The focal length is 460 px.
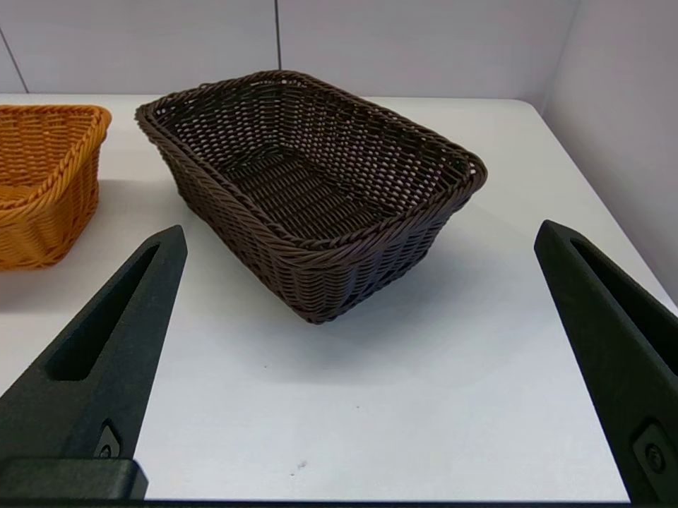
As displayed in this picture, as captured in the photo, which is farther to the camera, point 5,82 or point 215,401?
point 5,82

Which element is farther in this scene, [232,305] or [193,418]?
[232,305]

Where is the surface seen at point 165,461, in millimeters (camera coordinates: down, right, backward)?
(121, -101, -259)

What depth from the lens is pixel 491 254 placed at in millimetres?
402

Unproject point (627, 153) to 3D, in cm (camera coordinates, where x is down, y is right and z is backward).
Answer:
(-10.5, 30.0, -48.7)

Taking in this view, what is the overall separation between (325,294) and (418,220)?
77 mm

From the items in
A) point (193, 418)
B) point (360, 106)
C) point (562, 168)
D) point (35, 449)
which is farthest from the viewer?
point (562, 168)

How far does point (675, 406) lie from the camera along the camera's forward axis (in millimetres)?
72

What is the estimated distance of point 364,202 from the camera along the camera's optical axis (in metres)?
0.45

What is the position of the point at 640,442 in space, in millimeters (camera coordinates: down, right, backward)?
(32, 52, -80)

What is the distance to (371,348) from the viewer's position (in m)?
0.32

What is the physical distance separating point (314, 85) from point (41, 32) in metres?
0.44

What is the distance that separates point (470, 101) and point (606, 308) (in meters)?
0.62

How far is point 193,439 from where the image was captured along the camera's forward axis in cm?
27.0

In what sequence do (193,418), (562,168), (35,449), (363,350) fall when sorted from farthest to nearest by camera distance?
(562,168)
(363,350)
(193,418)
(35,449)

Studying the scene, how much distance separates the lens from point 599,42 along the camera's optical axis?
0.54m

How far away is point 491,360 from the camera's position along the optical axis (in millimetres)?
317

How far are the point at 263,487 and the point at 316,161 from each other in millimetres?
332

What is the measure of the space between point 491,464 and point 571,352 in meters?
0.11

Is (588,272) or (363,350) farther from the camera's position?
(363,350)

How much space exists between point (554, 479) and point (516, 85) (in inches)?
21.79

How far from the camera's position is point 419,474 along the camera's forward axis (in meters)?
0.26

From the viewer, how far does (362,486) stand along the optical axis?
251mm
